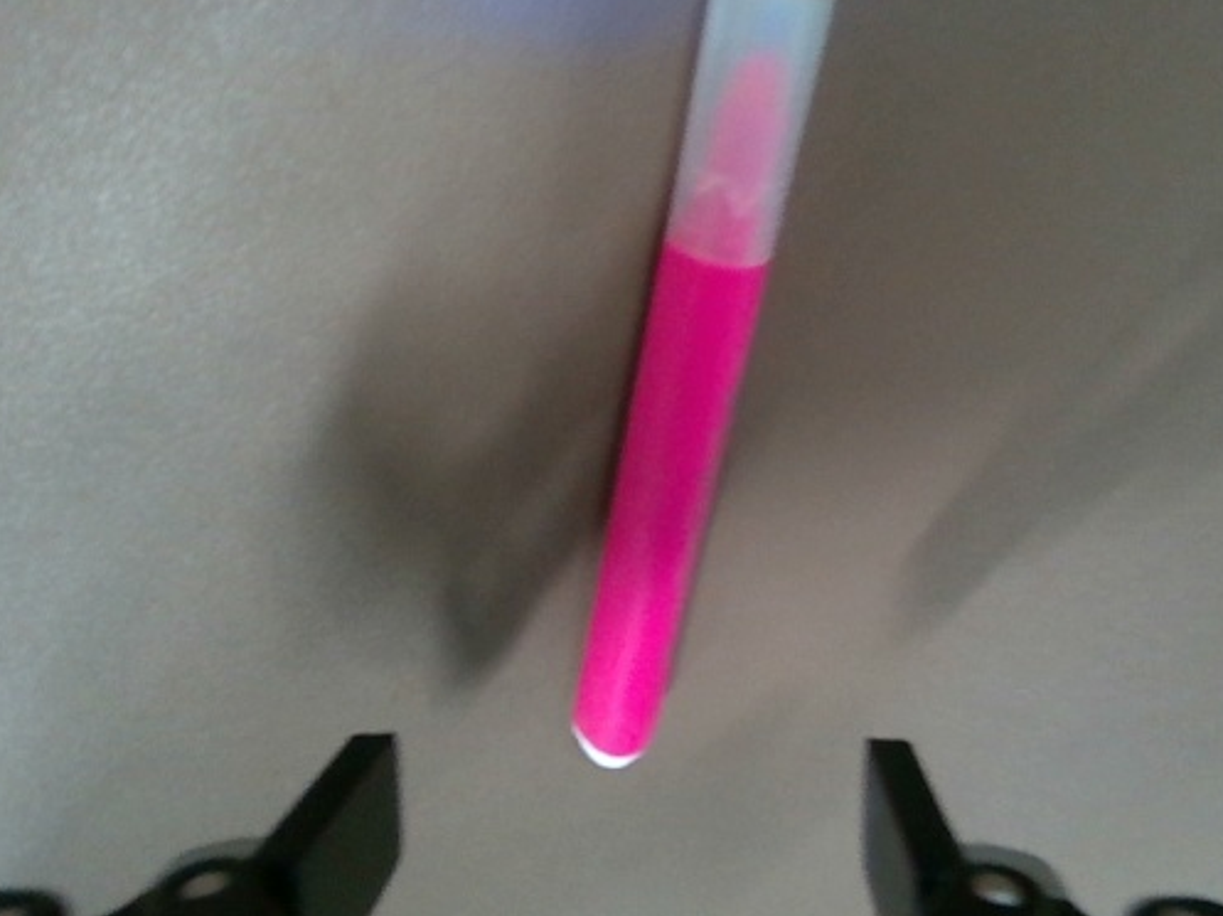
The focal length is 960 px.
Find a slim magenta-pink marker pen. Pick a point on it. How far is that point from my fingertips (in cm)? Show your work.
Where the fingertips would meet: at (639, 774), depth ~ 16.4 cm
Slim magenta-pink marker pen: at (764, 28), depth ~ 12.3 cm
Forward = object depth - fingertip depth = 12.3 - 16.4 = -4.1 cm
Right of the fingertips ~ 1.9 cm
Down from the fingertips ~ -11.2 cm
Distance = sqrt(forward**2 + right**2 + down**2) = sqrt((-4.1)**2 + 1.9**2 + (-11.2)**2) = 12.1 cm
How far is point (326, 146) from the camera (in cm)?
12.8
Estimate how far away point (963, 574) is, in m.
0.180
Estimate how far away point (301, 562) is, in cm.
15.9
